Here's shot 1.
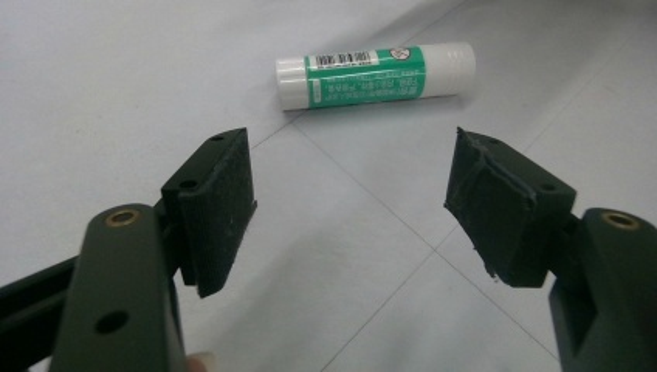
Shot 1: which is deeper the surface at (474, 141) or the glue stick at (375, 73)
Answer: glue stick at (375, 73)
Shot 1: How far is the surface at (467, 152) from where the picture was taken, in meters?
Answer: 0.093
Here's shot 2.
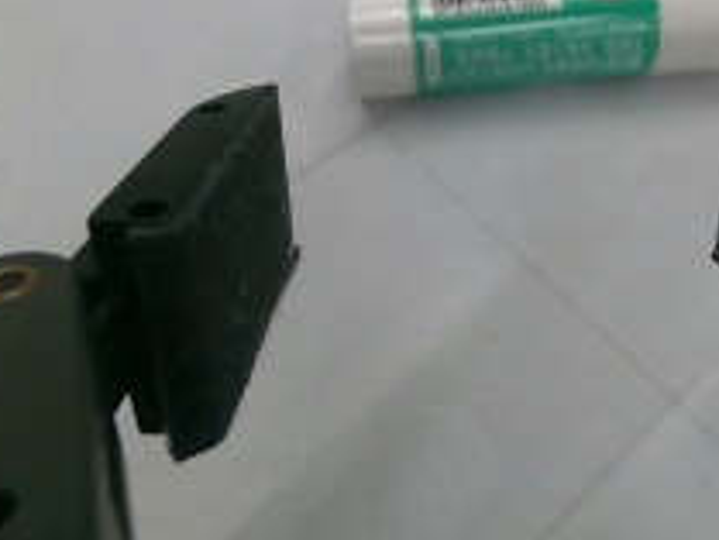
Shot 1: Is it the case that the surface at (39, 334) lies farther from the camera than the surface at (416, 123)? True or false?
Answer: False.
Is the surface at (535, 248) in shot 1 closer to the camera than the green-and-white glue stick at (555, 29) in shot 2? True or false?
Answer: True.
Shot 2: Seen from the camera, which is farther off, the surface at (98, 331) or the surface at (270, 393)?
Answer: surface at (270, 393)
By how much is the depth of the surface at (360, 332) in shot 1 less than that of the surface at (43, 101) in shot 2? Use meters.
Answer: 0.070
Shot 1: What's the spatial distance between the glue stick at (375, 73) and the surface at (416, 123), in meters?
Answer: 0.034
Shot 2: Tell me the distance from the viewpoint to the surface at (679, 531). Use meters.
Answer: 0.131
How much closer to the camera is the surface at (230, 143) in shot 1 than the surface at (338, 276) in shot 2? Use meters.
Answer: 0.066
